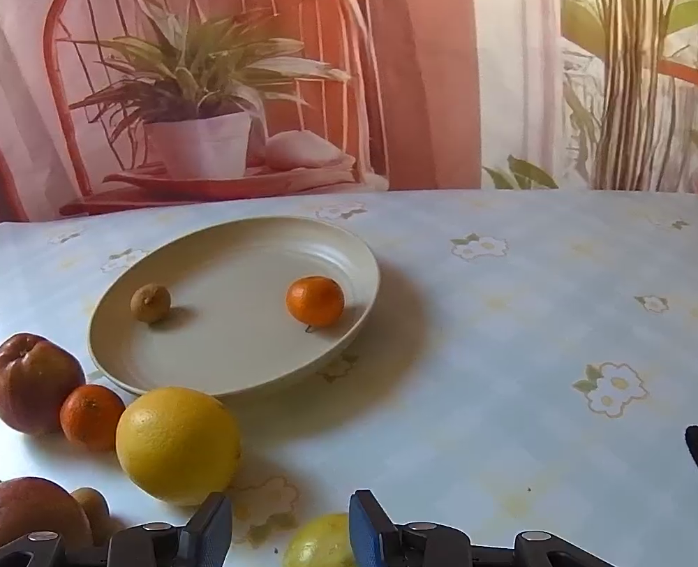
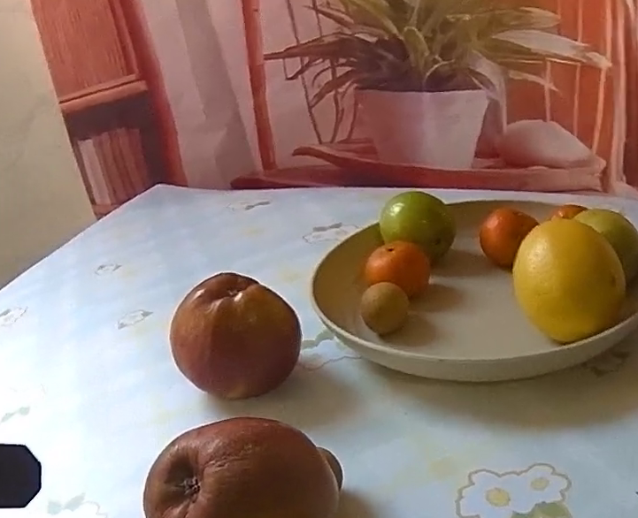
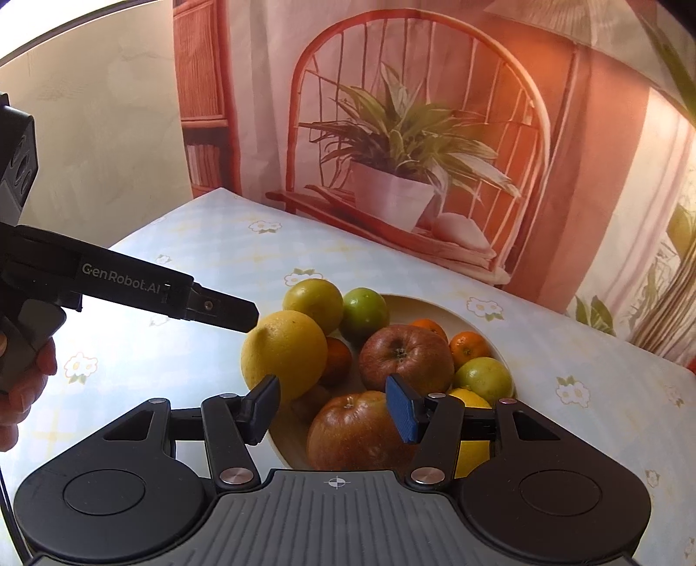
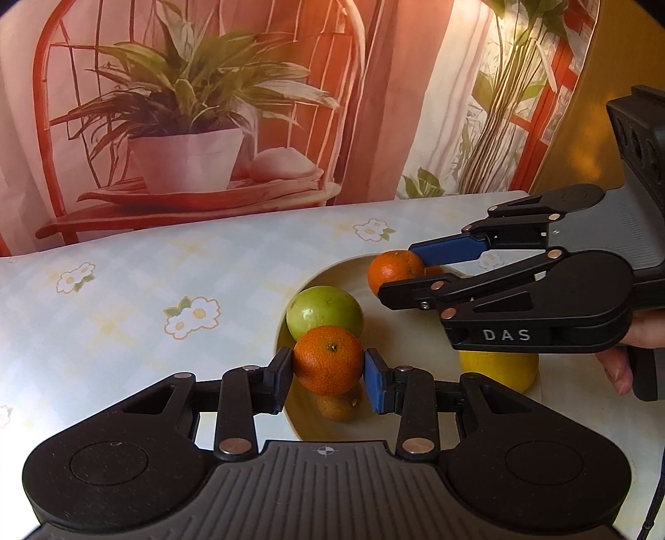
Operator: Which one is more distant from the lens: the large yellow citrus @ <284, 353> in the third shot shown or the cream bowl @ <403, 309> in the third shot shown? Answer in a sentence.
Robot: The cream bowl lies farther out.
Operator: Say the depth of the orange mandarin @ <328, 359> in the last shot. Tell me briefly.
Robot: Looks like 13.9 centimeters.
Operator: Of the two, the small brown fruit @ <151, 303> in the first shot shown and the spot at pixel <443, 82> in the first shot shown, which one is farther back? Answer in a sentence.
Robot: That would be the spot at pixel <443, 82> in the first shot shown.
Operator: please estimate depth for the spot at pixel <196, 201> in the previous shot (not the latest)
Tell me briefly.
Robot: 51.8 centimeters or so.
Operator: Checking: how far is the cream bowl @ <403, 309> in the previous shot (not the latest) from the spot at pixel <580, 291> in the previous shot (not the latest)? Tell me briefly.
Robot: Estimated: 32.4 centimeters.
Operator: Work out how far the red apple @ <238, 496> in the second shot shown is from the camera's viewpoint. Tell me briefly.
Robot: Around 19.6 centimeters.
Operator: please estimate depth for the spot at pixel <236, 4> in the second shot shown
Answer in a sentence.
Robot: That's 70.0 centimeters.
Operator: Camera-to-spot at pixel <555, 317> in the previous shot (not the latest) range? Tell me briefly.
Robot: Somewhere near 33.0 centimeters.
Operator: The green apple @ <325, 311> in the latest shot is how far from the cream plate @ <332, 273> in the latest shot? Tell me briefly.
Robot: Roughly 5.6 centimeters.
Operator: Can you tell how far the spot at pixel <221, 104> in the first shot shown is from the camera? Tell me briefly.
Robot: Maybe 57.0 centimeters.
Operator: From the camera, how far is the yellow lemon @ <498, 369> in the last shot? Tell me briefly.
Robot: Depth: 17.0 centimeters.
